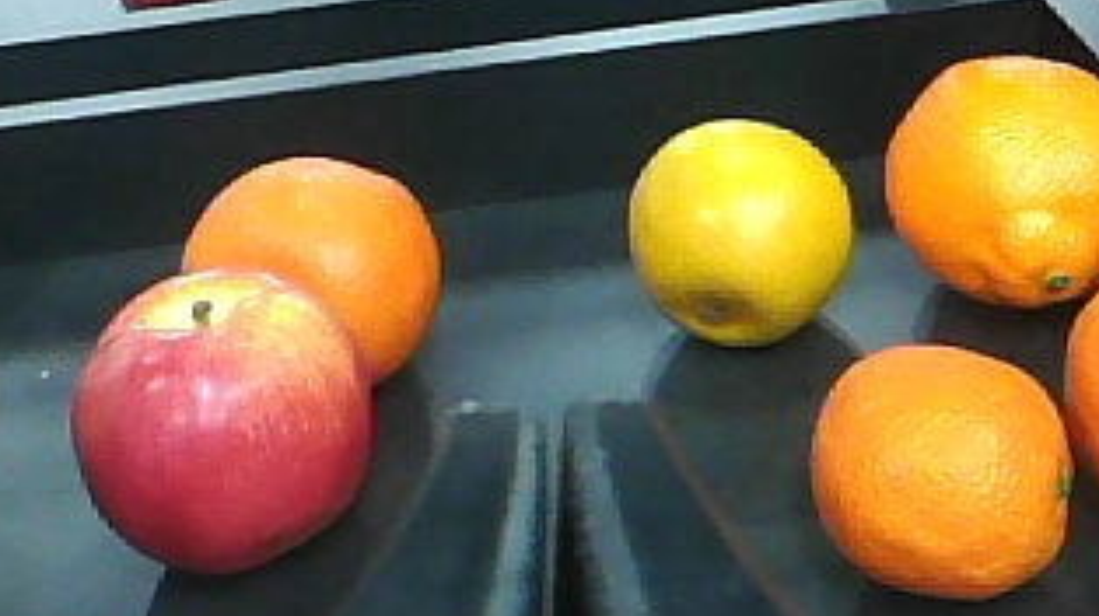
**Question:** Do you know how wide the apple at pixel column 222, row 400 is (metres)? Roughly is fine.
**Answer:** Something like 0.09m.

